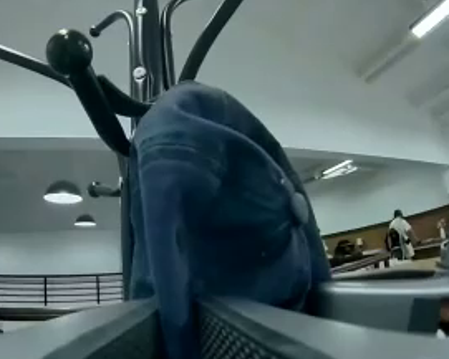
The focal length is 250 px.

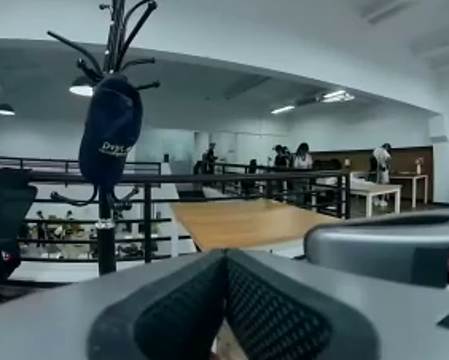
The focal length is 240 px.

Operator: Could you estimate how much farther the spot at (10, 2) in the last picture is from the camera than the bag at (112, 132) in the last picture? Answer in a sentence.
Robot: That's about 85.5 cm.
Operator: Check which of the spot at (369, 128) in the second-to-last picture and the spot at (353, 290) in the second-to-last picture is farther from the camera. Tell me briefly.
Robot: Probably the spot at (369, 128) in the second-to-last picture.
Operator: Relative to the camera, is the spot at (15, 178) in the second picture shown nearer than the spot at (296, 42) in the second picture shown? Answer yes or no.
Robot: Yes.
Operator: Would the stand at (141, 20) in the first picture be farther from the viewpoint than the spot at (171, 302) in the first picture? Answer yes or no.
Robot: Yes.
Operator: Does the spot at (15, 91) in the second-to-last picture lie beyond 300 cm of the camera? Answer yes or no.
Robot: No.
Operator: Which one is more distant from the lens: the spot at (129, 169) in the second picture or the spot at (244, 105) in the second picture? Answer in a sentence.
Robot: The spot at (129, 169) in the second picture is the more distant one.
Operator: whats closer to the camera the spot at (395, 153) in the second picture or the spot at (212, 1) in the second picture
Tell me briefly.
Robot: Closer: the spot at (212, 1) in the second picture
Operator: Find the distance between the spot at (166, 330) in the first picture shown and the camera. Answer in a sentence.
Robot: It's 9.6 cm away.
